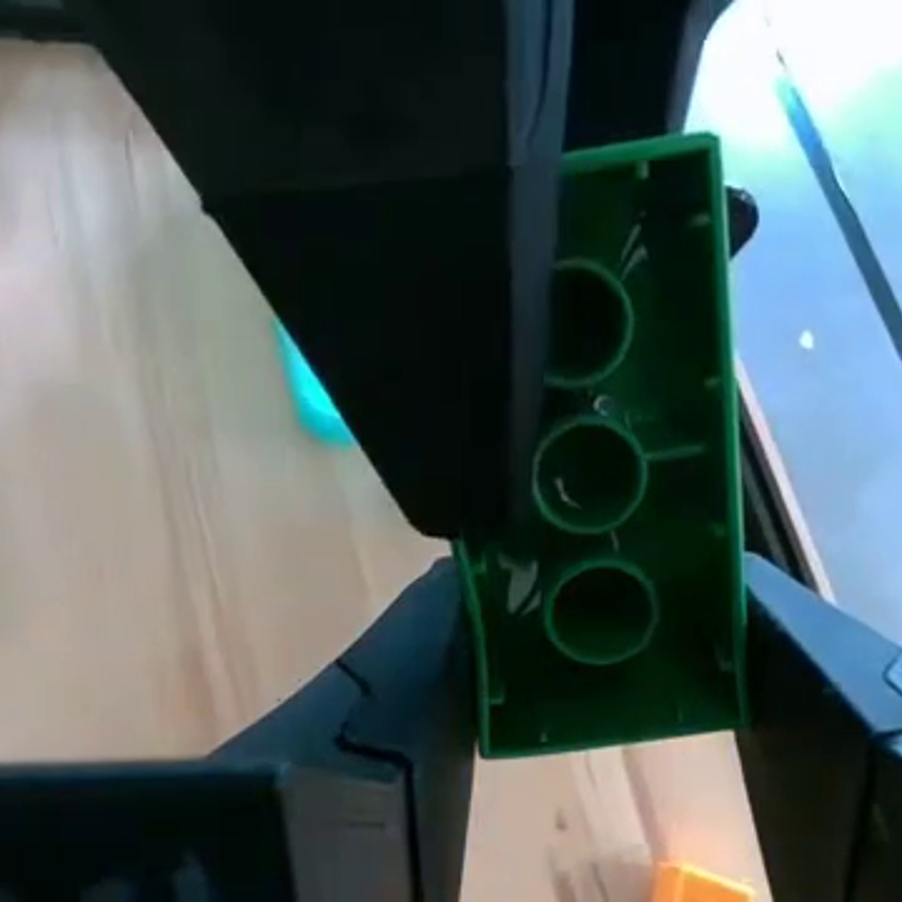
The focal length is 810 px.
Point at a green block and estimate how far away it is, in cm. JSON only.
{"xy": [605, 590], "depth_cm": 9.1}
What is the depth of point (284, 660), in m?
0.30
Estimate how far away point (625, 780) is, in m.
0.33
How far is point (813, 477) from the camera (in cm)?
171.3
